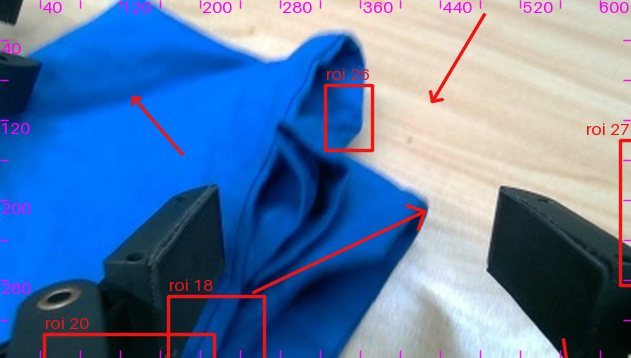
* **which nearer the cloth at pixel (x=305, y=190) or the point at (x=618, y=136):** The cloth at pixel (x=305, y=190).
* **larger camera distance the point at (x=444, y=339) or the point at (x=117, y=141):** The point at (x=117, y=141).
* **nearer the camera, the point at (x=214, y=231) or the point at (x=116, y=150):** The point at (x=214, y=231).
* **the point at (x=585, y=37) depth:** 7.8 inches.
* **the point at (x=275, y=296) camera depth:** 3.9 inches.
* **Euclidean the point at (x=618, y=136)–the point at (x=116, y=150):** 8.1 inches.
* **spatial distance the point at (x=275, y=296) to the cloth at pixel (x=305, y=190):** 1.3 inches.
